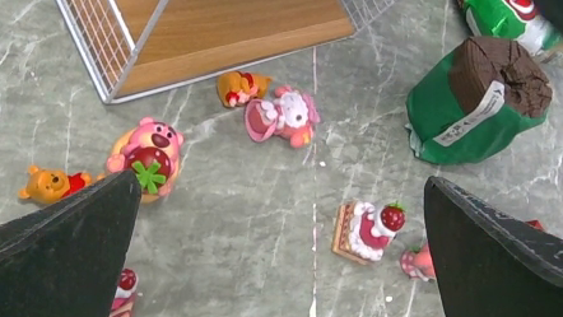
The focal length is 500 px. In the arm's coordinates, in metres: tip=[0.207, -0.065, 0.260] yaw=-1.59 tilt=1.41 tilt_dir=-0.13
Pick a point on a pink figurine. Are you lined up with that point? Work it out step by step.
Pink figurine: pixel (415, 262)
Where the gripper would land if lowered straight down: (86, 296)
Gap right in the image ≈ 0.284 m
Gap up in the image ≈ 0.055 m
Image right, in the arm's axes = (cos(yaw), sin(yaw)) = (cos(-1.59), sin(-1.59)) = (-0.019, -1.000)
Image up, in the arm's axes = (-sin(yaw), cos(yaw)) = (1.000, -0.019)
Move = gap right × image right + gap up × image up = 0.284 × (-0.019, -1.000) + 0.055 × (1.000, -0.019) = (0.050, -0.285) m
Goal = tip + move = (0.207, -0.065) + (0.050, -0.285) = (0.257, -0.350) m
Length of the move = √(0.050² + (-0.285)²) = 0.289 m
Lined up (within 0.02 m)? 0.289 ≥ 0.02, so no
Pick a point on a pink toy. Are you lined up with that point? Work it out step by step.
Pink toy: pixel (288, 116)
Where the gripper would land if lowered straight down: (86, 296)
Gap right in the image ≈ 0.131 m
Gap up in the image ≈ 0.162 m
Image right, in the arm's axes = (cos(yaw), sin(yaw)) = (cos(-1.59), sin(-1.59)) = (-0.019, -1.000)
Image up, in the arm's axes = (-sin(yaw), cos(yaw)) = (1.000, -0.019)
Move = gap right × image right + gap up × image up = 0.131 × (-0.019, -1.000) + 0.162 × (1.000, -0.019) = (0.160, -0.134) m
Goal = tip + move = (0.207, -0.065) + (0.160, -0.134) = (0.367, -0.199) m
Length of the move = √(0.160² + (-0.134)²) = 0.209 m
Lined up (within 0.02 m)? 0.209 ≥ 0.02, so no
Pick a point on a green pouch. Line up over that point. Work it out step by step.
Green pouch: pixel (485, 93)
Where the gripper would land if lowered straight down: (86, 296)
Gap right in the image ≈ 0.314 m
Gap up in the image ≈ 0.211 m
Image right, in the arm's axes = (cos(yaw), sin(yaw)) = (cos(-1.59), sin(-1.59)) = (-0.019, -1.000)
Image up, in the arm's axes = (-sin(yaw), cos(yaw)) = (1.000, -0.019)
Move = gap right × image right + gap up × image up = 0.314 × (-0.019, -1.000) + 0.211 × (1.000, -0.019) = (0.205, -0.318) m
Goal = tip + move = (0.207, -0.065) + (0.205, -0.318) = (0.412, -0.383) m
Length of the move = √(0.205² + (-0.318)²) = 0.378 m
Lined up already (within 0.02 m)? 0.378 ≥ 0.02, so no
